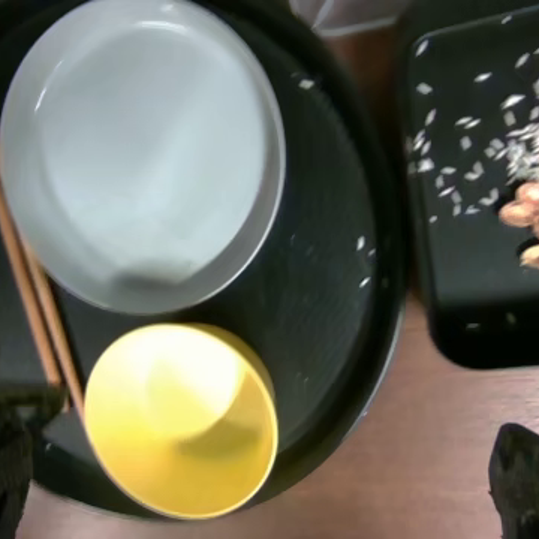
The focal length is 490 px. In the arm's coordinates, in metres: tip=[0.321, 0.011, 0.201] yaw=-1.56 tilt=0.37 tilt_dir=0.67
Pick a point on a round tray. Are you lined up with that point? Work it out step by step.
Round tray: at (310, 306)
Where the gripper would land: (337, 279)
Error right in the image ≈ -0.016 m
Error up in the image ≈ -0.017 m
Image right, in the arm's axes = (cos(yaw), sin(yaw)) = (cos(-1.56), sin(-1.56)) = (0.011, -1.000)
Image up, in the arm's axes = (-sin(yaw), cos(yaw)) = (1.000, 0.011)
Move = error right × image right + error up × image up = -0.016 × (0.011, -1.000) + (-0.017) × (1.000, 0.011) = (-0.017, 0.016) m
Goal = tip + move = (0.321, 0.011) + (-0.017, 0.016) = (0.304, 0.027) m
Distance to move = √((-0.017)² + 0.016²) = 0.023 m
Lined up (within 0.02 m)? 0.023 ≥ 0.02, so no
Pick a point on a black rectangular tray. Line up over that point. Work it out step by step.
Black rectangular tray: at (512, 315)
Where the gripper would land: (337, 279)
Error right in the image ≈ 0.099 m
Error up in the image ≈ -0.016 m
Image right, in the arm's axes = (cos(yaw), sin(yaw)) = (cos(-1.56), sin(-1.56)) = (0.011, -1.000)
Image up, in the arm's axes = (-sin(yaw), cos(yaw)) = (1.000, 0.011)
Move = error right × image right + error up × image up = 0.099 × (0.011, -1.000) + (-0.016) × (1.000, 0.011) = (-0.015, -0.099) m
Goal = tip + move = (0.321, 0.011) + (-0.015, -0.099) = (0.306, -0.088) m
Distance to move = √((-0.015)² + (-0.099)²) = 0.100 m
Lined up before moving (within 0.02 m)? 0.100 ≥ 0.02, so no
